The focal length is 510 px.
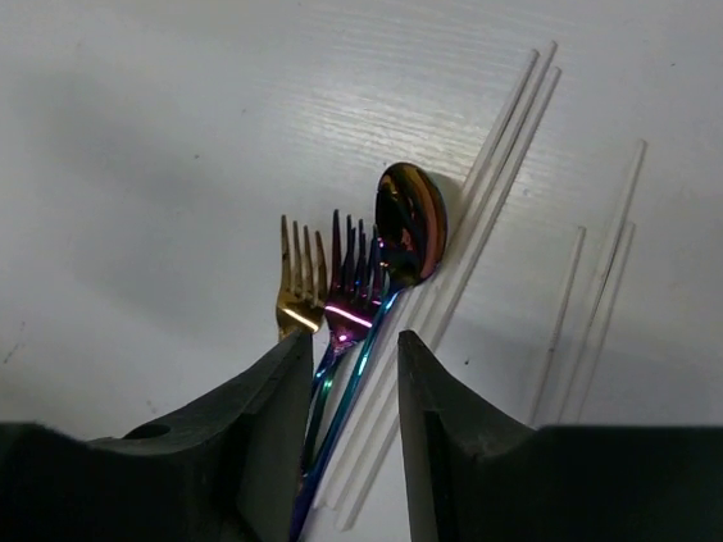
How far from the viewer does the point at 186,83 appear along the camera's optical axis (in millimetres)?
261

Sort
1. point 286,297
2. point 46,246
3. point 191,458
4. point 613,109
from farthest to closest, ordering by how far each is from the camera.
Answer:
point 46,246 > point 286,297 > point 613,109 > point 191,458

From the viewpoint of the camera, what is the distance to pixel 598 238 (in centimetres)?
19.2

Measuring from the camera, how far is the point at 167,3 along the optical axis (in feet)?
0.854

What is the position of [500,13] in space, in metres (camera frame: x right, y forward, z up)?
(0.055, 0.197, 0.102)

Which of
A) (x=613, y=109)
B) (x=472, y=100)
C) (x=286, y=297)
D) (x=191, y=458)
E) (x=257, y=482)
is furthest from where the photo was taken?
(x=286, y=297)

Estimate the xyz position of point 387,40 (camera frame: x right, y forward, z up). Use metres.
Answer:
(0.011, 0.217, 0.099)

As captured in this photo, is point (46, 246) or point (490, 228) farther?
point (46, 246)

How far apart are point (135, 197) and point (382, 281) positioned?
6.12 inches

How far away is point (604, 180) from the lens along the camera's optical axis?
0.189m

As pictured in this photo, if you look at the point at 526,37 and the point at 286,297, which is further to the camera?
the point at 286,297

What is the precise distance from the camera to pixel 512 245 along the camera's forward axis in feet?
0.675

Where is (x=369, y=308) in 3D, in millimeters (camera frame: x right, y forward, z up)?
(4, 227, -17)

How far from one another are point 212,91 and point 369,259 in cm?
12.1

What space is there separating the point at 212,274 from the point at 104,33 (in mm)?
148

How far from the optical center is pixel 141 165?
0.280 meters

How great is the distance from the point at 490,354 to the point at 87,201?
245 millimetres

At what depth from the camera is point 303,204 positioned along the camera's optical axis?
0.242m

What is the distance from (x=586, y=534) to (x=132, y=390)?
1.041 ft

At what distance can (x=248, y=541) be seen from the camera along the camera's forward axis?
0.265 feet

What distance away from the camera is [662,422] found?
0.625ft

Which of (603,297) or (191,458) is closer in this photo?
(191,458)

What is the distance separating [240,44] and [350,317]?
143 millimetres
